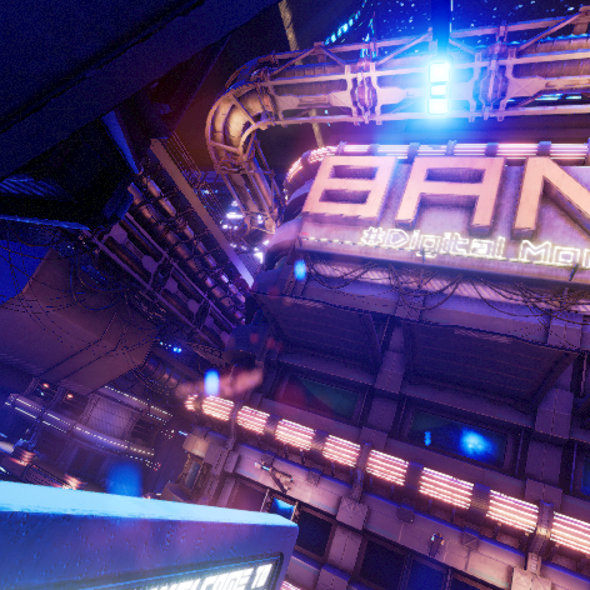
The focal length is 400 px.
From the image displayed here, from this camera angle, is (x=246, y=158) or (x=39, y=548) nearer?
(x=39, y=548)

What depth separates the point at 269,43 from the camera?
72.9 m

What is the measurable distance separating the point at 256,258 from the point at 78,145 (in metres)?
58.2

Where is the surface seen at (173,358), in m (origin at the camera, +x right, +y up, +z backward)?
(-10.32, -5.37, -32.56)

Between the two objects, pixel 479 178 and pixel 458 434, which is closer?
pixel 458 434

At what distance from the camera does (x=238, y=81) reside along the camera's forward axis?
68.1 feet

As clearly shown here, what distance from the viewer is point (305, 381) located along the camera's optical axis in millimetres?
16553

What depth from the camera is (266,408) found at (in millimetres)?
15665

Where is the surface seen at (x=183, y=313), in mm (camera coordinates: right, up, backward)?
(-7457, -1255, -25807)

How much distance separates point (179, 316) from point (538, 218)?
19.1 m

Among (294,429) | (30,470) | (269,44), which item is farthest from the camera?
(269,44)

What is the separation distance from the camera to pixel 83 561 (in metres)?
1.42

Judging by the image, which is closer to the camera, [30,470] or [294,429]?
[294,429]

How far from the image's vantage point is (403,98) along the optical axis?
60.2ft

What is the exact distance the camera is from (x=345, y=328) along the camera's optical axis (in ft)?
44.3

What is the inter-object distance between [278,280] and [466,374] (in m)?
8.74

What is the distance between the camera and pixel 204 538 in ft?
7.36

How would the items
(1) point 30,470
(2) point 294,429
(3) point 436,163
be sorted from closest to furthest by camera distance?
(2) point 294,429, (3) point 436,163, (1) point 30,470

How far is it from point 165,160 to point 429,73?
16452mm

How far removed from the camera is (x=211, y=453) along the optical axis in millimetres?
15074

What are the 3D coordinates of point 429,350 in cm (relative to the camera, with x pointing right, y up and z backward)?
(413, -178, -1280)

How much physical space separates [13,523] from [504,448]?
15293mm

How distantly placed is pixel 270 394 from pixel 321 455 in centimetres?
378
